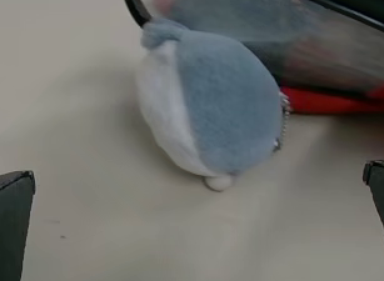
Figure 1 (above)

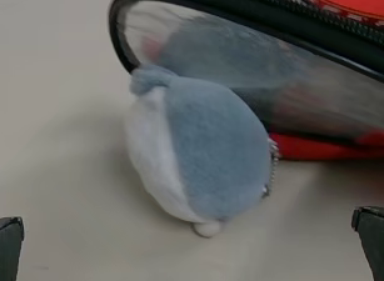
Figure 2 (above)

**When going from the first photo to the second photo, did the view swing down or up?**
Up.

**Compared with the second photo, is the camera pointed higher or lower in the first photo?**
Lower.

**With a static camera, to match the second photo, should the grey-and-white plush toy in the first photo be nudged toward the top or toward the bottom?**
Toward the bottom.

